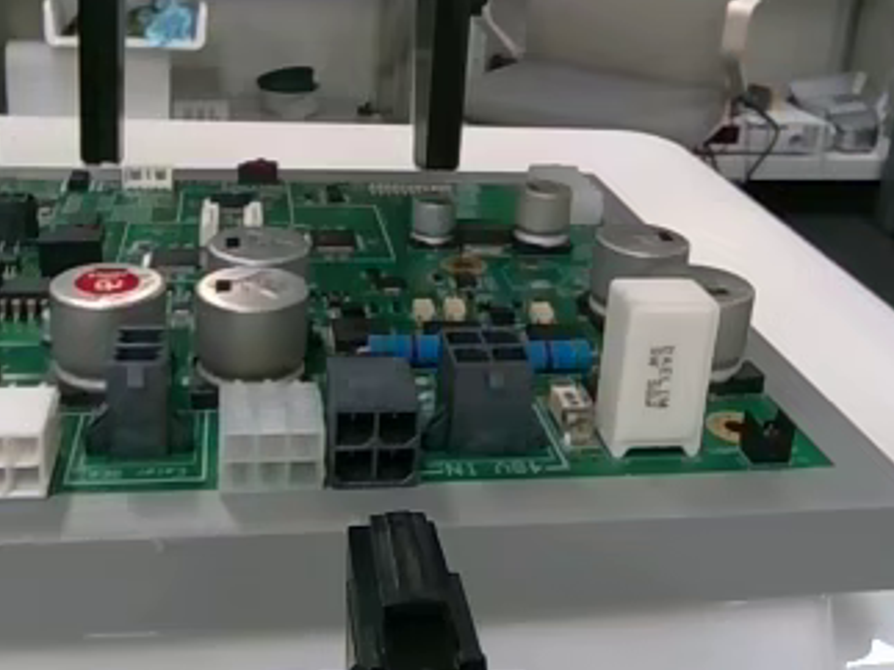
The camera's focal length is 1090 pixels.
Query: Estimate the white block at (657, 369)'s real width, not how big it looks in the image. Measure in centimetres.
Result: Roughly 1.6 cm
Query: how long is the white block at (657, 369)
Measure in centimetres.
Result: Roughly 2.6 cm
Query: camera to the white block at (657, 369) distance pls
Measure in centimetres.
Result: Roughly 16.2 cm
